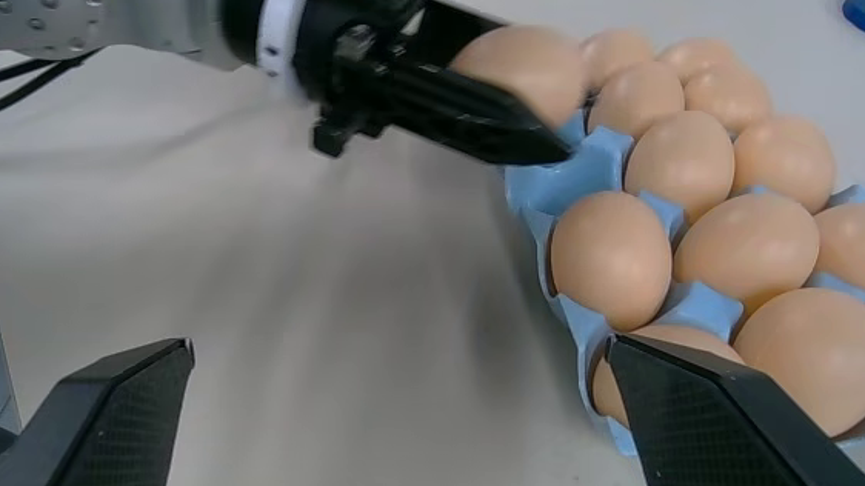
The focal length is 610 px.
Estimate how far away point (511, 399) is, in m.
0.217
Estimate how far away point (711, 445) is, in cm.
7.4
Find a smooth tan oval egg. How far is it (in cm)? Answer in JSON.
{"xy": [681, 160], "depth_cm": 23.9}
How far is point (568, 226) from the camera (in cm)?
21.5
